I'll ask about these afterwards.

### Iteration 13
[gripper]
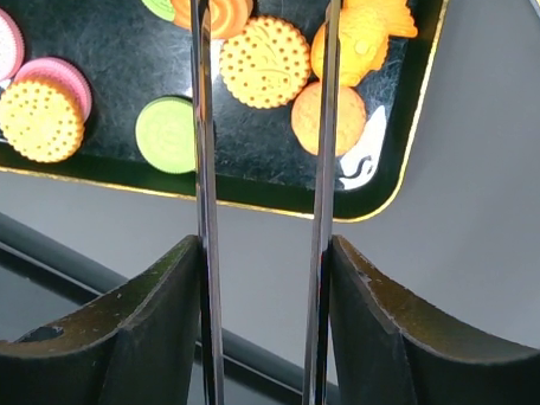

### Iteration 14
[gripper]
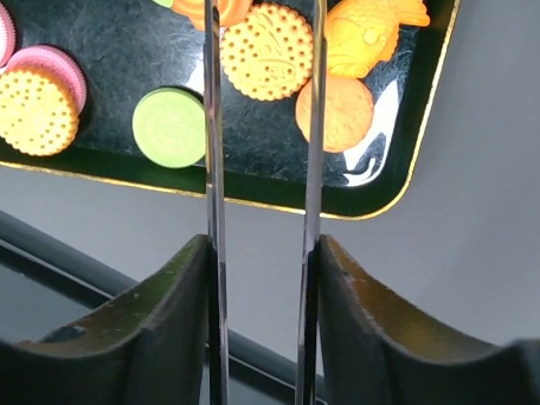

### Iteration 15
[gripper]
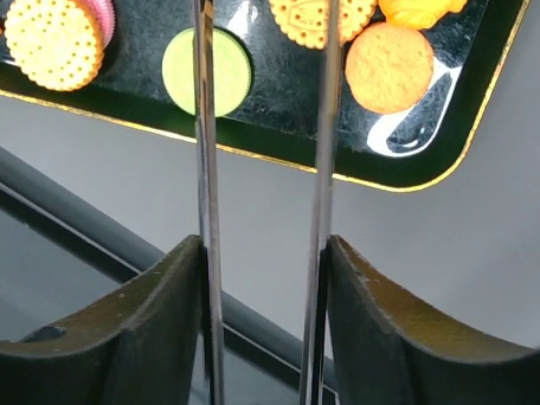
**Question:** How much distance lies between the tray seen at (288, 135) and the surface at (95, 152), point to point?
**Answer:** Approx. 11.3 centimeters.

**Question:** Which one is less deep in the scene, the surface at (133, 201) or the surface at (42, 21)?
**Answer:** The surface at (42, 21).

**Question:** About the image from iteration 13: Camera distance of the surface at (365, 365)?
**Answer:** Approx. 8.7 centimeters.

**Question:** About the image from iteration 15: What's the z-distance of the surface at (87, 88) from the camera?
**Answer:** Approx. 24.4 centimeters.

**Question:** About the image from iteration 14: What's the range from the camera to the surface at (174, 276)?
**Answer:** Approx. 10.4 centimeters.

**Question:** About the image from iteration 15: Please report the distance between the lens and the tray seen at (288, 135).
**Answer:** Approx. 24.4 centimeters.

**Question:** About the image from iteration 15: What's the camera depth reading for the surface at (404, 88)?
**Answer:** Approx. 21.8 centimeters.

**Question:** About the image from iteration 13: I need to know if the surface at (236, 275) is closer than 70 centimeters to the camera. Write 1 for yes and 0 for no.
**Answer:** 1

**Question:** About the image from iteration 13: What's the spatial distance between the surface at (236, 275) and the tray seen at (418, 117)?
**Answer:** Approx. 15.8 centimeters.

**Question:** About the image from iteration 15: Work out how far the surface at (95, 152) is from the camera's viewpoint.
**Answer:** Approx. 26.8 centimeters.

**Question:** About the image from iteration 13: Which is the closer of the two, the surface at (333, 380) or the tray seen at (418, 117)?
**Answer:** The tray seen at (418, 117).

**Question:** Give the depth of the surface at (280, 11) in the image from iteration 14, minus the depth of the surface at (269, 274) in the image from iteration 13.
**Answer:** -9.4 centimeters.

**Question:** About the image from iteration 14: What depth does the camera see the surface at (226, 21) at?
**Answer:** Approx. 21.6 centimeters.

